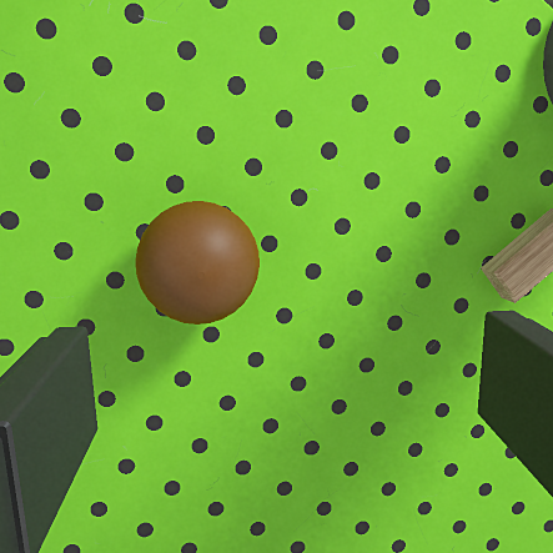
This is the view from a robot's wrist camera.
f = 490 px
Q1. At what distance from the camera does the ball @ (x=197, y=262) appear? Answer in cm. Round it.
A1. 20 cm from the camera.

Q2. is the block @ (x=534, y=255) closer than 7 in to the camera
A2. Nope.

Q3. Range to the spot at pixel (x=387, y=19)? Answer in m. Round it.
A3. Looks like 0.25 m.

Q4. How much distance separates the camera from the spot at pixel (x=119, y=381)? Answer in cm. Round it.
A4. 26 cm.

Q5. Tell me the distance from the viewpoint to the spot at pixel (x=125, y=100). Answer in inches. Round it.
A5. 9 in.

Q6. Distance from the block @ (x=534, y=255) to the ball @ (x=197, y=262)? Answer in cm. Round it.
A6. My estimate is 19 cm.

